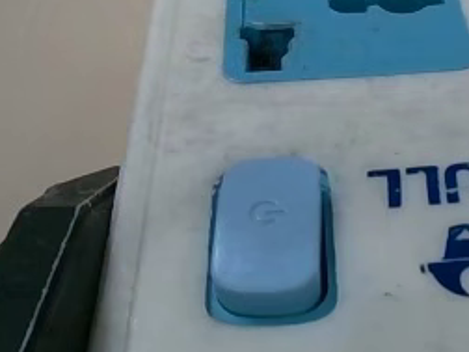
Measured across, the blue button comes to 1.0 cm.
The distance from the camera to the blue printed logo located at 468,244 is 6.9 cm.
